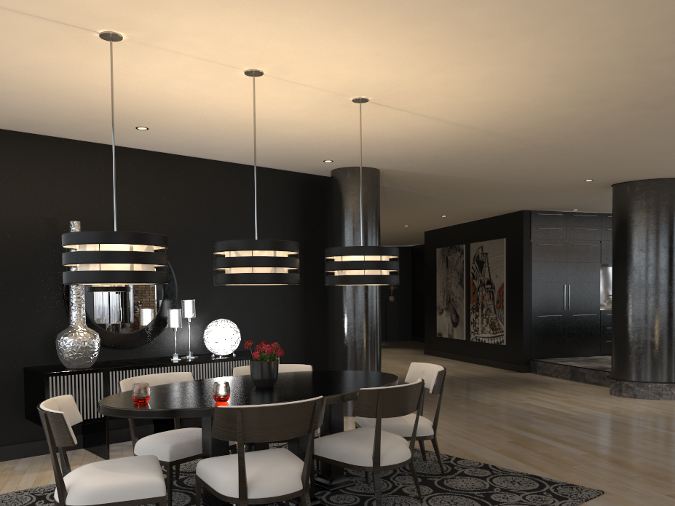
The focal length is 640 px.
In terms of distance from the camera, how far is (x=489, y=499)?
400cm

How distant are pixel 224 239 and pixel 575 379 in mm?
5996

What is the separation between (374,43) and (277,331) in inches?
158

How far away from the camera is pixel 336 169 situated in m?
7.21

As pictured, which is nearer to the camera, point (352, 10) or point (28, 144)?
point (352, 10)

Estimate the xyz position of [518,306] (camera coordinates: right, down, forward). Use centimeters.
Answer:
(307, 91, 1091)

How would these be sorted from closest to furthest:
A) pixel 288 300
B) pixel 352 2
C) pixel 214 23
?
pixel 352 2 → pixel 214 23 → pixel 288 300

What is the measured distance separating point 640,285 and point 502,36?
5506mm

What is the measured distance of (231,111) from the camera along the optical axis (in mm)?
4967

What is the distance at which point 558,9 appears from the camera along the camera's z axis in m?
3.30

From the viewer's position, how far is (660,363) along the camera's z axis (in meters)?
7.88

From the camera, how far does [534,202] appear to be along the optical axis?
9970 millimetres

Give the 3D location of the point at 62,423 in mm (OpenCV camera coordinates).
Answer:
(-1313, 810, 2997)

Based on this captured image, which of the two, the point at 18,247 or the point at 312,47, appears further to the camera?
the point at 18,247

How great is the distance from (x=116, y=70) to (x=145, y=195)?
220 cm

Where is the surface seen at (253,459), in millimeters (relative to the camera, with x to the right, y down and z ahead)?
(-464, 1137, 3458)

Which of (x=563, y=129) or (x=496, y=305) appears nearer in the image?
(x=563, y=129)

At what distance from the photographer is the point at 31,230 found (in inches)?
216

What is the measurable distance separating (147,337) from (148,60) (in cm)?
294

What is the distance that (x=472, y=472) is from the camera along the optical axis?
4.65 meters

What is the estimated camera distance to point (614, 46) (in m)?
3.79

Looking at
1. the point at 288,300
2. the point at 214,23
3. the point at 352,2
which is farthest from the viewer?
the point at 288,300

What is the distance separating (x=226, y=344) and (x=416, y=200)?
4.62 m
